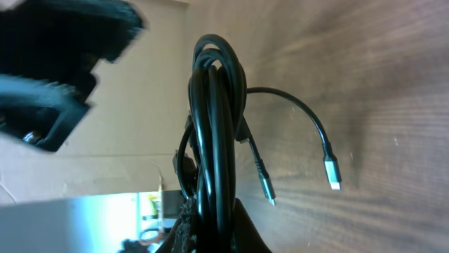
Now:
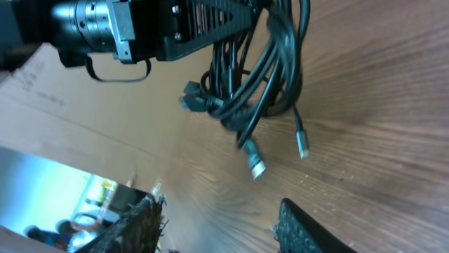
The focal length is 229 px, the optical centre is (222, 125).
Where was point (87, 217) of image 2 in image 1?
[150, 232]
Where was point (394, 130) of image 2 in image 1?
[354, 19]
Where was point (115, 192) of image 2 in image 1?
[163, 201]
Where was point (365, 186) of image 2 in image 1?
[346, 93]
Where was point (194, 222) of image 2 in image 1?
hidden
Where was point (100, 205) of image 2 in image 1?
[156, 217]
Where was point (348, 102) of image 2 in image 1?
[304, 15]
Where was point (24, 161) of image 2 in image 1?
[75, 204]
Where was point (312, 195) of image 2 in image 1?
[303, 126]
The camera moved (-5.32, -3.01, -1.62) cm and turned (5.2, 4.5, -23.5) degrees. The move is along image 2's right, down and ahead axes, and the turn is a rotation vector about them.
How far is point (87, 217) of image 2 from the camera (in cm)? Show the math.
Same point in image 1: (150, 232)
Lens distortion: small
With the camera's turn undone = (150, 232) rotated by (-5.2, -4.5, 23.5) degrees = (82, 217)
Shift in x = 82 - 87 = -5 px, too small to triangulate
Depth ≈ 327.7 cm
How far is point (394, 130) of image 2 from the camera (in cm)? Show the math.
Same point in image 1: (354, 19)
Lens distortion: small
With the camera's turn undone = (354, 19) rotated by (-5.2, -4.5, 23.5) degrees = (353, 100)
Shift in x = 353 - 394 = -41 px
Pixels from centre = 353 - 222 = 131 px
Depth = (focal length · move right - pixels from centre · move ahead) / shift = (229 · (-5.32) - 131 · (-1.62)) / (-41) = (-1218.28 - (-212.22)) / (-41) = -1006.06 / (-41) = 24.5 cm
